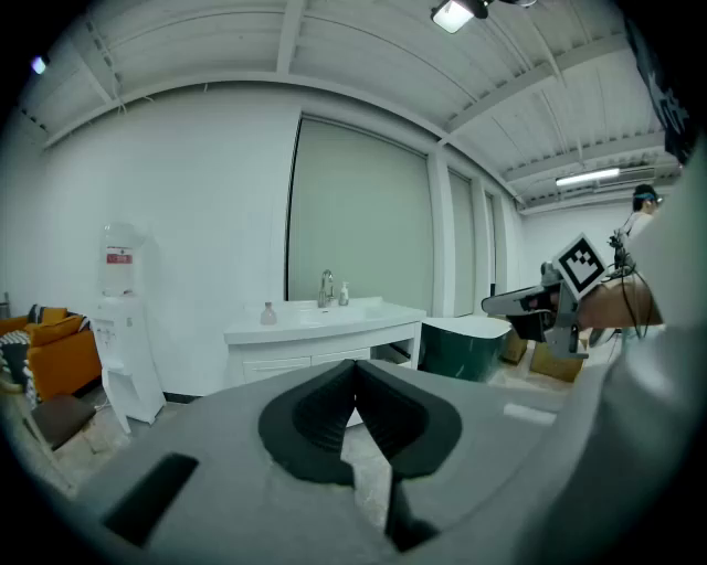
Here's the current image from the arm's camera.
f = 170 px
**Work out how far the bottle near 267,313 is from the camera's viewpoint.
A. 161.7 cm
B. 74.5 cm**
B

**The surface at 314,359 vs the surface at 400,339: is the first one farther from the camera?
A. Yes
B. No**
B

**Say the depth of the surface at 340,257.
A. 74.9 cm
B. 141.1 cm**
B

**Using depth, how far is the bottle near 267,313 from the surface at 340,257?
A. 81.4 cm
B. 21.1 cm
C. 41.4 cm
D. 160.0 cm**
A

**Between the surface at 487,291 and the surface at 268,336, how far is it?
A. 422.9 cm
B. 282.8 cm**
B

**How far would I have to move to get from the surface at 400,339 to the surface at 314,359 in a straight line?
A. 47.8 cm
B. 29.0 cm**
A

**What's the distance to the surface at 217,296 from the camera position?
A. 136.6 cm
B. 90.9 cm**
B

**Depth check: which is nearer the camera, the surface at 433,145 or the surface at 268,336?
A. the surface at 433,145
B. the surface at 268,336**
B

